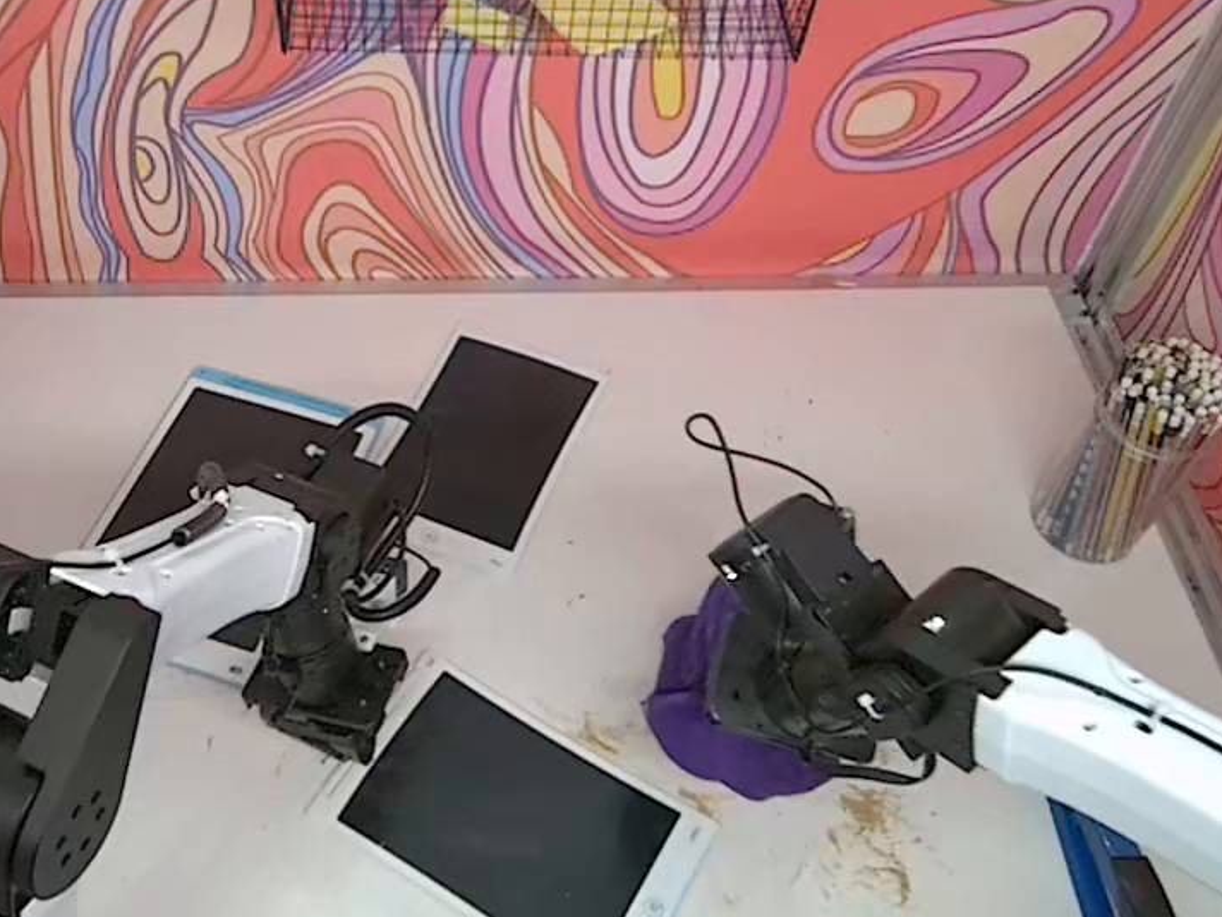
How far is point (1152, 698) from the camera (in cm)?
52.2
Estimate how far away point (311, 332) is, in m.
1.262
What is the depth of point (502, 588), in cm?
102.0
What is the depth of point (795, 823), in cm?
89.6
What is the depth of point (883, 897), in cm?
86.2
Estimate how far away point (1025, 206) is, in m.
1.209
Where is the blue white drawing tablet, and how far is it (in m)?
(254, 428), 1.127 m
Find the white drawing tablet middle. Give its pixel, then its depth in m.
(495, 423), 1.134 m
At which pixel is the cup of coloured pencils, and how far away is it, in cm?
(1109, 479), 97.0 cm
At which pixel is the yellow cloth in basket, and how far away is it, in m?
(603, 12), 0.926 m
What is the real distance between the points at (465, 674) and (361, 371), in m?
0.318
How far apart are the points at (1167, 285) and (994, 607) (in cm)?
74.9
